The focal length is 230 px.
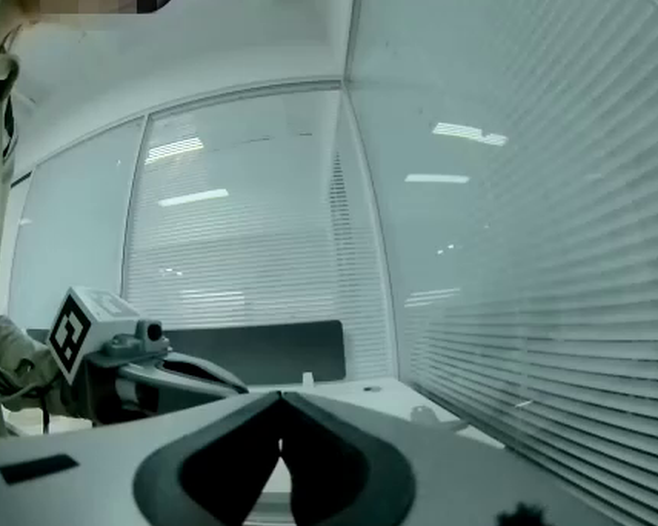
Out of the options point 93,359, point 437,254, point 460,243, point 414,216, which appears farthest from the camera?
point 414,216

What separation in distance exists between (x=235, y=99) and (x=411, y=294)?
1.368 m

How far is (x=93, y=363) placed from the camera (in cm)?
11.1

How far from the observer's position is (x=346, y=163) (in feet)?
3.533

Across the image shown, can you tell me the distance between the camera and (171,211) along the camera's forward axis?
3.068ft

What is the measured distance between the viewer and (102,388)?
11.3cm

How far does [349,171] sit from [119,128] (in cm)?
149.4

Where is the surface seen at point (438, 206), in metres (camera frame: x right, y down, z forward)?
(0.308, -0.155, 0.633)

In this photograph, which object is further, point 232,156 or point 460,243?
point 232,156

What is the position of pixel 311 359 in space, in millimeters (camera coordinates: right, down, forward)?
(-59, 361, 831)

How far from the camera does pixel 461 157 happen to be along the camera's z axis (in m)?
0.505

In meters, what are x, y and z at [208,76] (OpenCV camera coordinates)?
(-0.697, -1.197, 1.110)

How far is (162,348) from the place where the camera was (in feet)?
0.631

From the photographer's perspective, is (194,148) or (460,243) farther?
(194,148)

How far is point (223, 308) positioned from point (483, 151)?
964 mm

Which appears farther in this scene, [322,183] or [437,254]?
[322,183]

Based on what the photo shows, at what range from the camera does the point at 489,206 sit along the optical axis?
0.446 meters

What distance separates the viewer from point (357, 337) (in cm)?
90.5

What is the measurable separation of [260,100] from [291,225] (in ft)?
2.642

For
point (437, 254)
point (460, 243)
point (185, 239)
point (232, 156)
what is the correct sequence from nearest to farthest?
1. point (460, 243)
2. point (437, 254)
3. point (185, 239)
4. point (232, 156)

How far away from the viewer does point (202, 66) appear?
1.123m

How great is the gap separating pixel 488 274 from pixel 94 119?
2.270m

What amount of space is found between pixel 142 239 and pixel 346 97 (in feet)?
4.341
